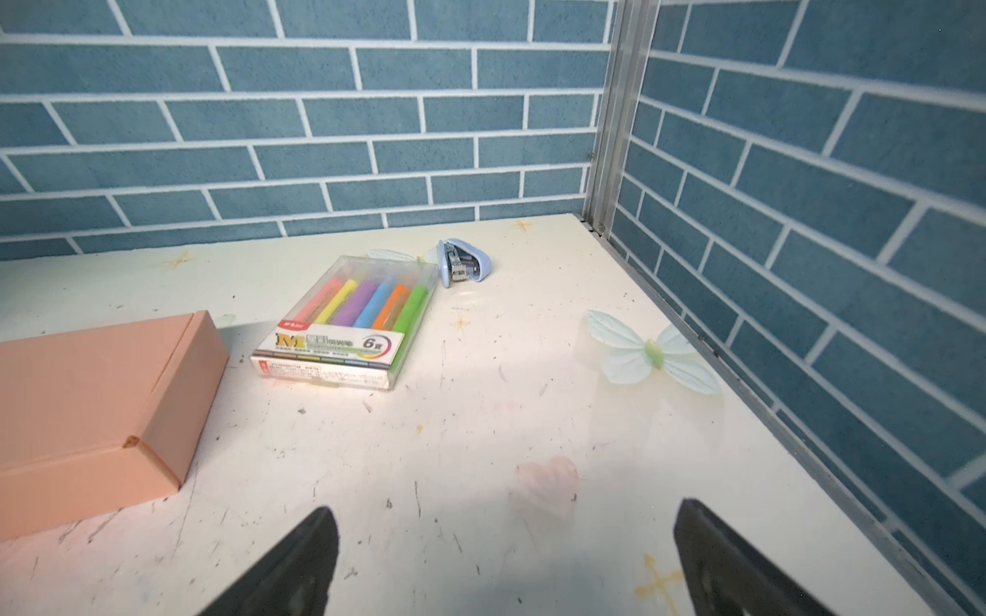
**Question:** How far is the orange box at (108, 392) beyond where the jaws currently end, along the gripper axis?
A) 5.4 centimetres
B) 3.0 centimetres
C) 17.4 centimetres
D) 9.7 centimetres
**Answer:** D)

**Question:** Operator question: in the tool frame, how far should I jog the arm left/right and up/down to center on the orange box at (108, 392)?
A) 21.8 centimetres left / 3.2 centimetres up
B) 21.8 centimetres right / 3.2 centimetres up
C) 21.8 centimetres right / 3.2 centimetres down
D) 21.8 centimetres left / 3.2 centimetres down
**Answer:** D)

